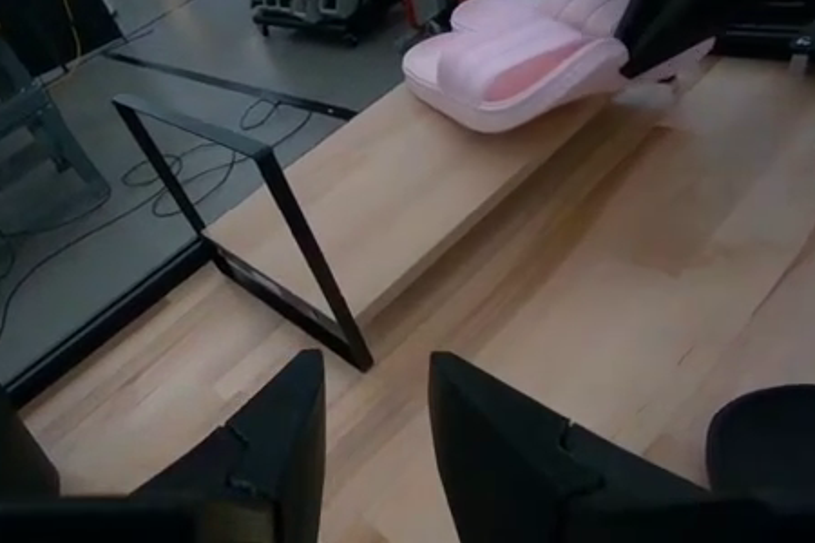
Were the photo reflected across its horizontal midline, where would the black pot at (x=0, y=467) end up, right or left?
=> Left.
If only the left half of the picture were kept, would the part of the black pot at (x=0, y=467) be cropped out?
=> No.
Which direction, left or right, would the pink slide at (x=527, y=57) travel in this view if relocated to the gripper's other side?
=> Left.
